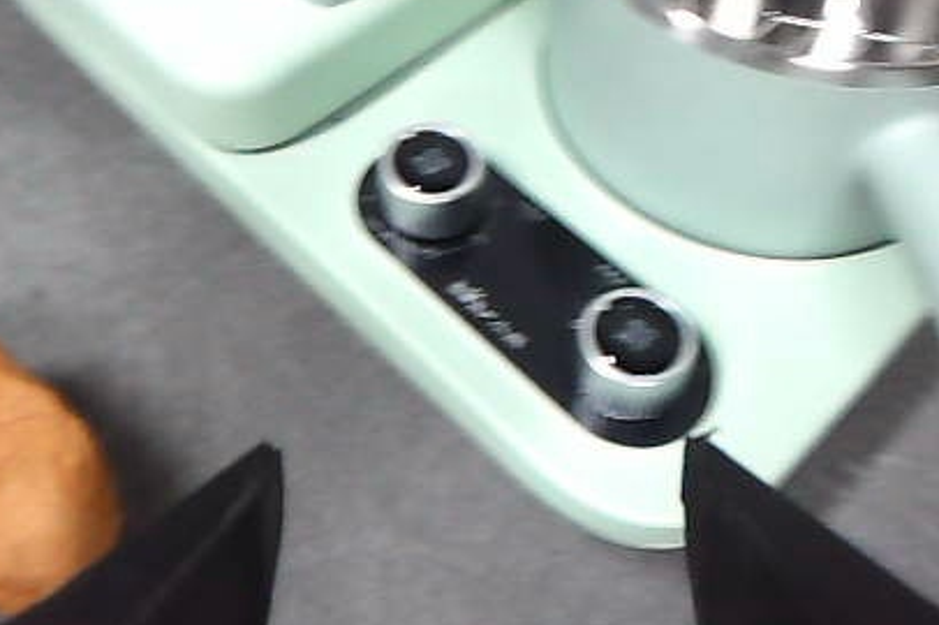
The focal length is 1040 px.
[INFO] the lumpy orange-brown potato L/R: Left.
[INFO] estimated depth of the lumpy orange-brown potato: 29.5 centimetres.
